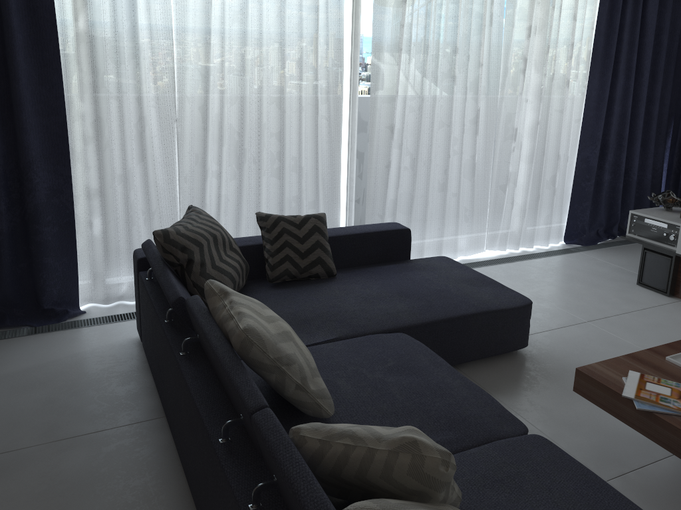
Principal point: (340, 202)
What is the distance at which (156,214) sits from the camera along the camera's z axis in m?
3.60

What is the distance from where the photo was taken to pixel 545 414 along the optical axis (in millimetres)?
2584

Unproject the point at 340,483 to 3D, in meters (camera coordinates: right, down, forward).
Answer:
(0.00, 0.68, 1.42)

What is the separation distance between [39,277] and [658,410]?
3080 mm

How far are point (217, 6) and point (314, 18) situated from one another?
1.99ft

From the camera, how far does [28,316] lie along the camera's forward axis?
3340 mm

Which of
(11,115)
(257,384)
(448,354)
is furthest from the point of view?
(11,115)

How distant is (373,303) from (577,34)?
3111mm

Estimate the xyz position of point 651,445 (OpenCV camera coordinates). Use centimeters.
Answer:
(126, 99, 238)

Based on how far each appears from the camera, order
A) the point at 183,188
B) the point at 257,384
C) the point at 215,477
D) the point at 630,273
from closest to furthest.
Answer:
1. the point at 215,477
2. the point at 257,384
3. the point at 183,188
4. the point at 630,273

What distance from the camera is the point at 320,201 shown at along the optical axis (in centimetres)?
405

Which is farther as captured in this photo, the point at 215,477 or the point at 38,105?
the point at 38,105

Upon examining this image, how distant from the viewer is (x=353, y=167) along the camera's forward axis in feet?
13.8

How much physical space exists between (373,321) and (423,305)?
332 mm

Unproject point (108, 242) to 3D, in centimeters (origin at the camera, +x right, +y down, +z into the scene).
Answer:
(-138, 24, 349)

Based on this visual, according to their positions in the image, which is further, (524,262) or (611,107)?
(611,107)

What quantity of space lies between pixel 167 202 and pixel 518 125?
2.75m

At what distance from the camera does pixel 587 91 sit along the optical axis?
484 centimetres

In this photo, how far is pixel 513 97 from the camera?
453 centimetres

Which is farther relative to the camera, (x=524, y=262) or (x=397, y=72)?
(x=524, y=262)

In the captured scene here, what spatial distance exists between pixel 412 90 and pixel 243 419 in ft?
9.84

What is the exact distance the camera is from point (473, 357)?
2.95 metres

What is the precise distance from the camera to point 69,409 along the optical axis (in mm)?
2517
